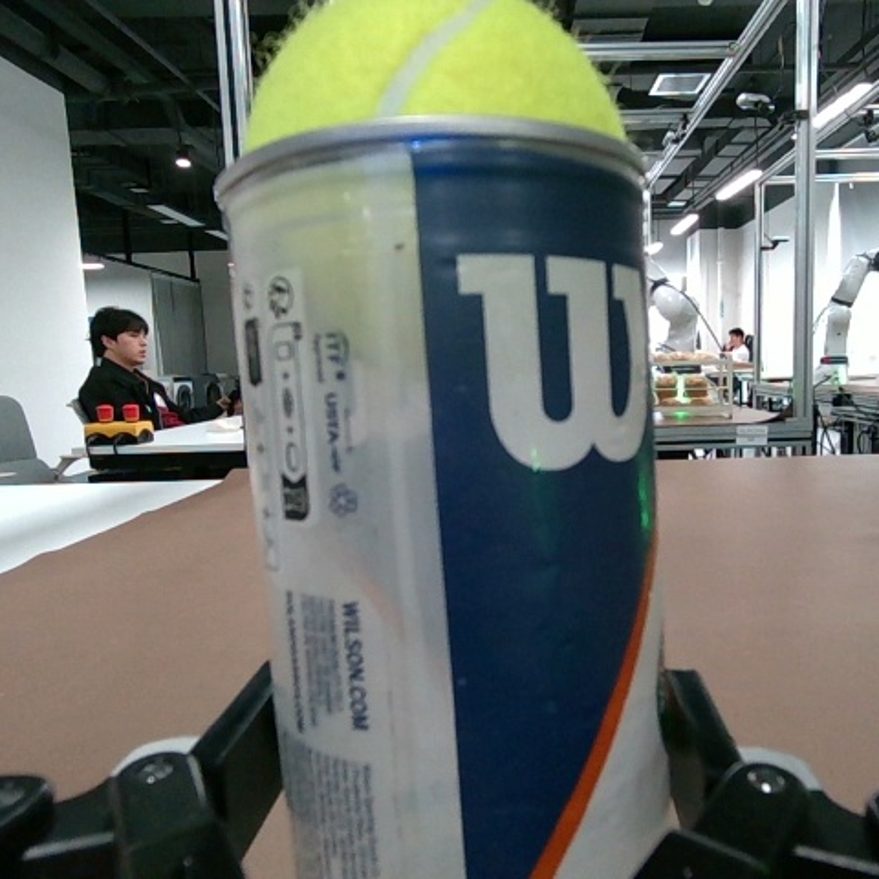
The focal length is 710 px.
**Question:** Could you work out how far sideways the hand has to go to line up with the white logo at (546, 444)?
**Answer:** 1.3 centimetres right

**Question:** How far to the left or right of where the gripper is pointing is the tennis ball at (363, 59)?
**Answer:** 1.2 centimetres left

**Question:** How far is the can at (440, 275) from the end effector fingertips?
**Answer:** 11.1 centimetres

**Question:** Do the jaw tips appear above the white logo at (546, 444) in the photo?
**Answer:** no

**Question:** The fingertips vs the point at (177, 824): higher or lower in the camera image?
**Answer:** higher

